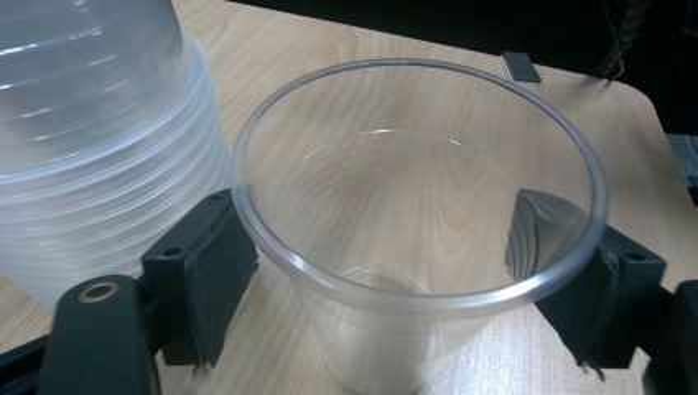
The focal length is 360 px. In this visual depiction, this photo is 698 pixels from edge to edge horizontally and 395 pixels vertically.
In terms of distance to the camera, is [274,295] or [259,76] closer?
[274,295]

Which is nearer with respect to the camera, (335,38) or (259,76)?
(259,76)

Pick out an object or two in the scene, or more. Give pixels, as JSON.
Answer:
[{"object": "clear plastic cup", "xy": [412, 272]}]

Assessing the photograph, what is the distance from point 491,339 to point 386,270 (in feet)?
0.162

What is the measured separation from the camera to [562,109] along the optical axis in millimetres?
251

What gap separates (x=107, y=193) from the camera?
76 mm

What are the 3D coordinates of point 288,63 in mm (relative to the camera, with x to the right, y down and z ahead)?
(-46, -103, 273)

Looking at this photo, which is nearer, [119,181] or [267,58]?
[119,181]

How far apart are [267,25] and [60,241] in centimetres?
28.6

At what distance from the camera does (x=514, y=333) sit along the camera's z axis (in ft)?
0.462

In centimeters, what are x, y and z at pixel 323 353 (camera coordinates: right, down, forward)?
(-0.9, 5.6, 12.8)

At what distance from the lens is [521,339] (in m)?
0.139

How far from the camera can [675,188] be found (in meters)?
0.204

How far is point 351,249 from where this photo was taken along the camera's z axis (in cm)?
15.9

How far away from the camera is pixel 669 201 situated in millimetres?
197

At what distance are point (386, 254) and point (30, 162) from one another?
126mm

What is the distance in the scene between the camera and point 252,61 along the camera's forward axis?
27.3 centimetres

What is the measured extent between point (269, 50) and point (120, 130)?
23.8 centimetres
